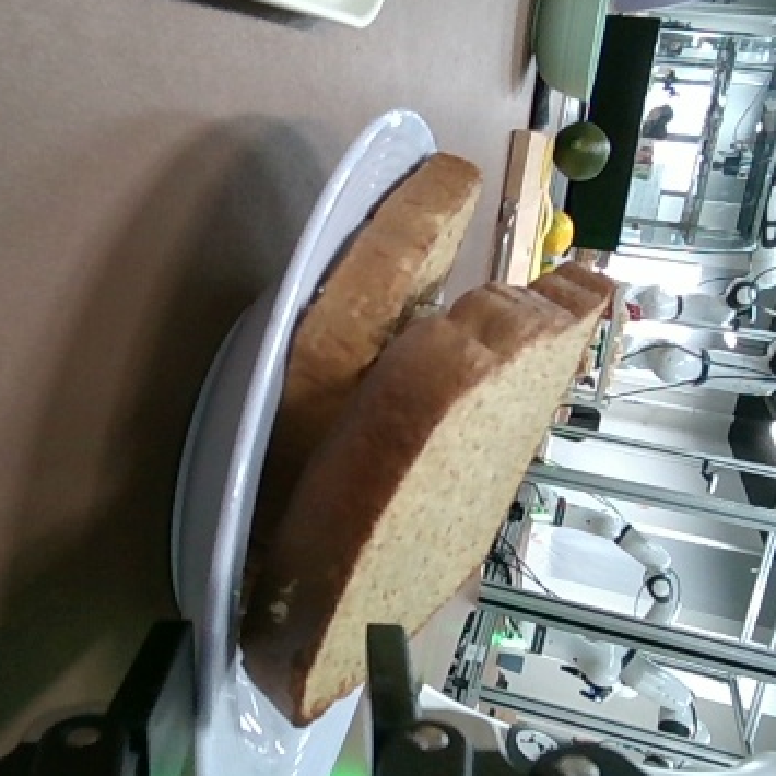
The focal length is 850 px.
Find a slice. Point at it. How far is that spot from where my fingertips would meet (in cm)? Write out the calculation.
Where the fingertips would meet: pixel (279, 699), depth ≈ 16.4 cm
Slice: pixel (401, 499), depth ≈ 17.4 cm
Forward = object depth - fingertip depth = 17.4 - 16.4 = 1.0 cm
Right of the fingertips ≈ 2.4 cm
Down from the fingertips ≈ -3.8 cm
Distance = sqrt(forward^2 + right^2 + down^2) = sqrt(1.0^2 + 2.4^2 + (-3.8)^2) = 4.6 cm
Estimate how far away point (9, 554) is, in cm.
15.1
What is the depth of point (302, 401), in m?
0.181
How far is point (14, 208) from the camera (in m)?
0.135
